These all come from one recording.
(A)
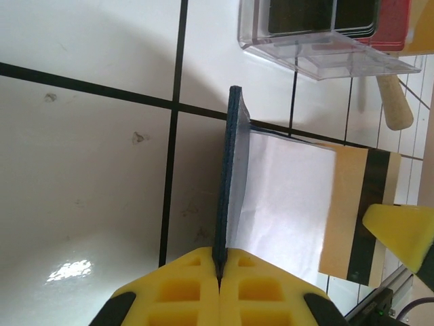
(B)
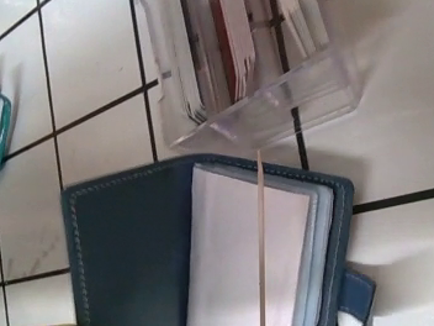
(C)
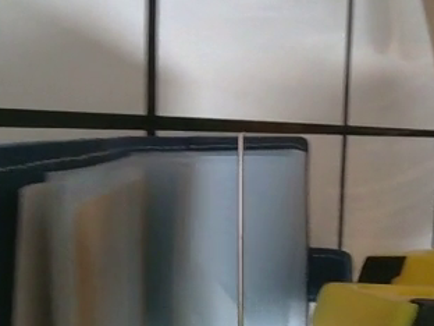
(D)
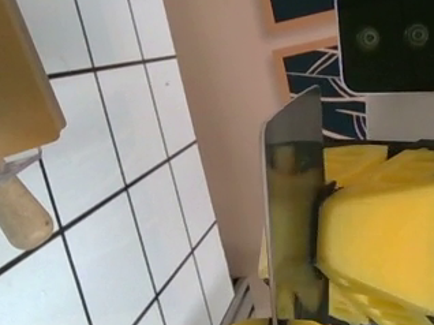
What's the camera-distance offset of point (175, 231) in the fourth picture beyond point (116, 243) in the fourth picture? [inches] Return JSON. {"estimate_in": 4.4}
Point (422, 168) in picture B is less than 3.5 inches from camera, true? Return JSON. {"estimate": false}
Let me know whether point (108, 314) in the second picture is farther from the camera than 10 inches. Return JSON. {"estimate": false}
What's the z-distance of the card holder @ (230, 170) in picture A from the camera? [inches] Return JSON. {"estimate_in": 3.2}
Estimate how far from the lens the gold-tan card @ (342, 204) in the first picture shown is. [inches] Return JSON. {"estimate_in": 6.8}
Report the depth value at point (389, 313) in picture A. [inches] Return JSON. {"estimate_in": 16.6}
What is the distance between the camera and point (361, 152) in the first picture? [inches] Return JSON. {"estimate_in": 6.7}
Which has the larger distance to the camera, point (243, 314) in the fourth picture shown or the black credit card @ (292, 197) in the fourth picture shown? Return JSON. {"estimate": "point (243, 314) in the fourth picture shown"}
